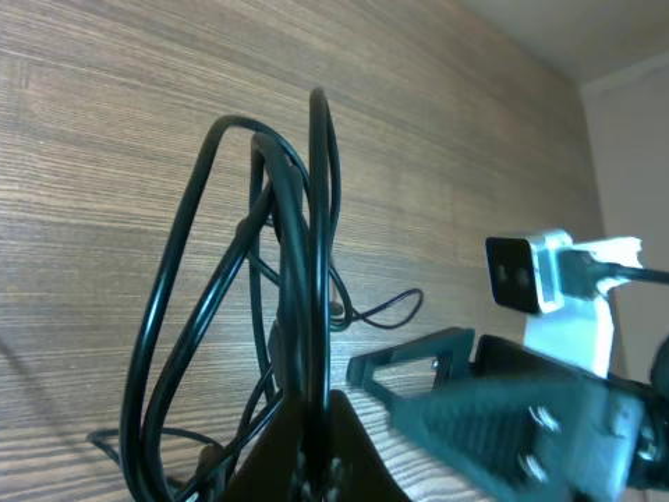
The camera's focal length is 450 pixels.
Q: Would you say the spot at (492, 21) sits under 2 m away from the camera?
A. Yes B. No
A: A.
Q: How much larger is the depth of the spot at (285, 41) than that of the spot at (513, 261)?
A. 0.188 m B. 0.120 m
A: A.
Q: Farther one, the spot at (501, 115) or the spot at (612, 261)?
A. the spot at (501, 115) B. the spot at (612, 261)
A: A.
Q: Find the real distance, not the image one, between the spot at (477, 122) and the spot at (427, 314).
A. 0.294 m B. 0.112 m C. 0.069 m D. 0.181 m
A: A.
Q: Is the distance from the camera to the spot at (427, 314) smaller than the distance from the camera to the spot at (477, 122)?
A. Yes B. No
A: A.
